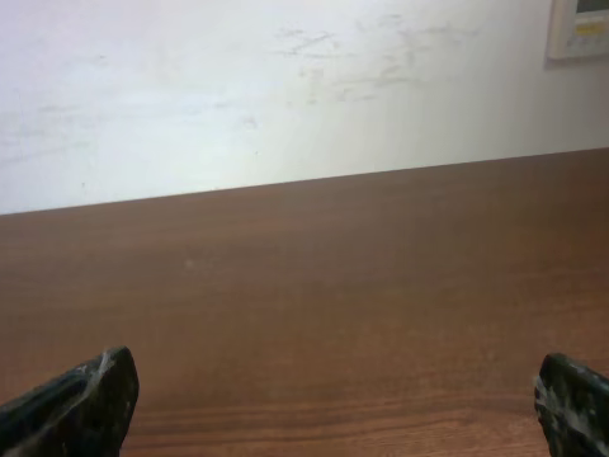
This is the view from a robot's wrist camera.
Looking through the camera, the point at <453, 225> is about 462 millimeters away.
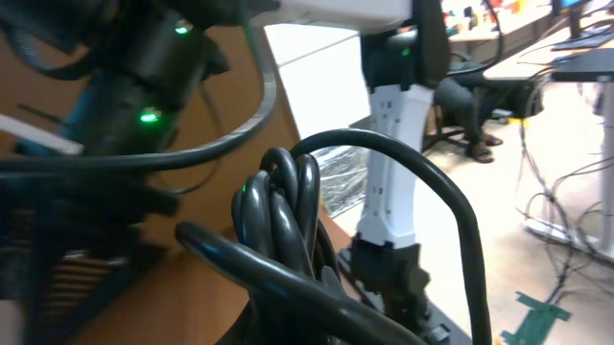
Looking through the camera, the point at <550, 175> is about 1899 millimeters away.
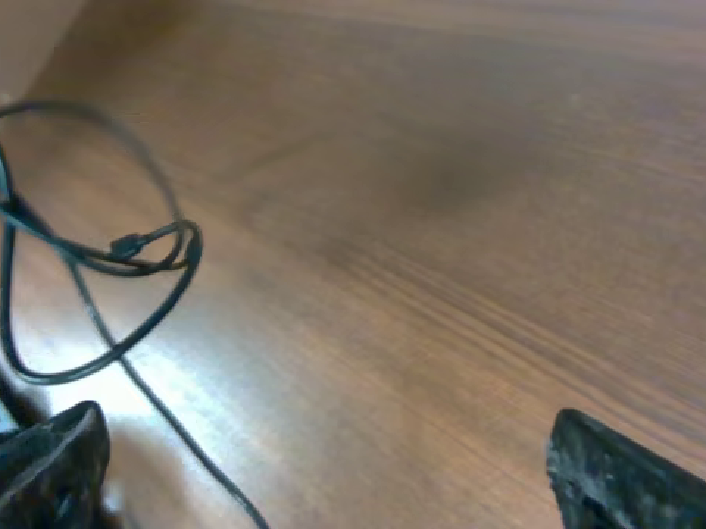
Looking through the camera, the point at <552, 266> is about 370 millimeters away.
